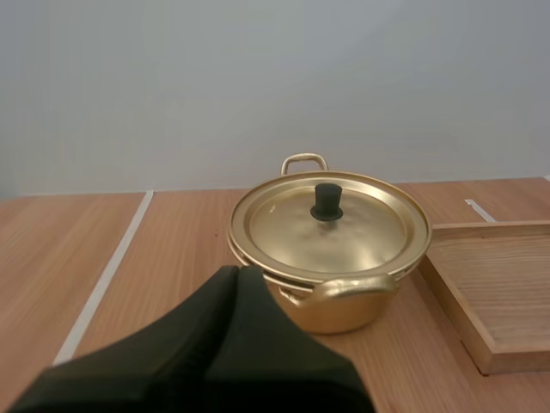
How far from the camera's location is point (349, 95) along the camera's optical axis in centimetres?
43.8

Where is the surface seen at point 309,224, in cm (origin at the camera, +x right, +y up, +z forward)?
(2.4, -1.5, 27.9)

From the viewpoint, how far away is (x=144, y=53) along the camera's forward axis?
397 mm

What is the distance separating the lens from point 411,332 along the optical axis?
276 mm

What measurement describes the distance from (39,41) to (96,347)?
1.154ft

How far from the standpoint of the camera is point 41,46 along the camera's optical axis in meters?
0.39

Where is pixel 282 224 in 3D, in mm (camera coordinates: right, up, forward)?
(1, -16, 284)

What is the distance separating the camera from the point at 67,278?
33.4cm

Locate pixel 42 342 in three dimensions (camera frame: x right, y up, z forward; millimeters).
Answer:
(-194, -111, 269)

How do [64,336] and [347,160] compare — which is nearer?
[64,336]

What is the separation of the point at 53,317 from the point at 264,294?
0.28m

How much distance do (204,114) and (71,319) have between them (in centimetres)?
27.8

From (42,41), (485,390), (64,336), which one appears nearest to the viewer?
(485,390)

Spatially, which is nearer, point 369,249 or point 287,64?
point 369,249

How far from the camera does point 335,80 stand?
427 millimetres

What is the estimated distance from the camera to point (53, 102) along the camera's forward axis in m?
0.42

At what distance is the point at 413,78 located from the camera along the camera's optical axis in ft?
1.41

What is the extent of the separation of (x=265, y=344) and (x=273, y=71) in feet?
1.31

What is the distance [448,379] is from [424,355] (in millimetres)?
22

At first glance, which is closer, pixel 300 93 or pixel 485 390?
pixel 485 390

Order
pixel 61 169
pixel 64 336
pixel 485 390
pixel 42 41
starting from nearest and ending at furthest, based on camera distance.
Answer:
pixel 485 390, pixel 64 336, pixel 42 41, pixel 61 169

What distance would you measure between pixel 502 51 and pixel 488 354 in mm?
377

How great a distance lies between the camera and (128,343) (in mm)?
68
